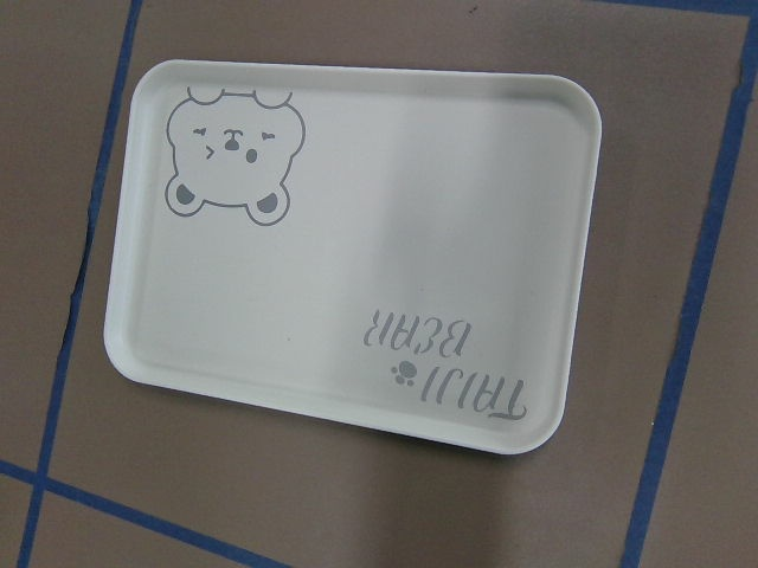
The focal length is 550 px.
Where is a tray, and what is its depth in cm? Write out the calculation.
Location: (348, 247)
Edge pixels: (120, 210), (581, 271)
Apparent span = sqrt((581 - 120)^2 + (271 - 210)^2) = 465 px
Real span ≈ 30.8 cm
Distance = focal length * real span / apparent span = 550 * 30.8 / 465 = 36.4 cm
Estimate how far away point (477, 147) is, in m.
0.335
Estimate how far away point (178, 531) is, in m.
0.379
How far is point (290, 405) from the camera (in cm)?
35.5
